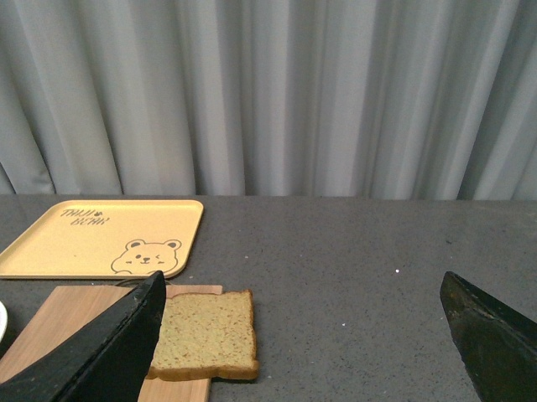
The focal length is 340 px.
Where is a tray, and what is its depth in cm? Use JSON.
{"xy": [123, 239], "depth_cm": 60.1}
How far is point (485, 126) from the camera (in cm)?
67.3
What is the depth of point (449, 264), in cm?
53.9
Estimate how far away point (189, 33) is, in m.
0.598
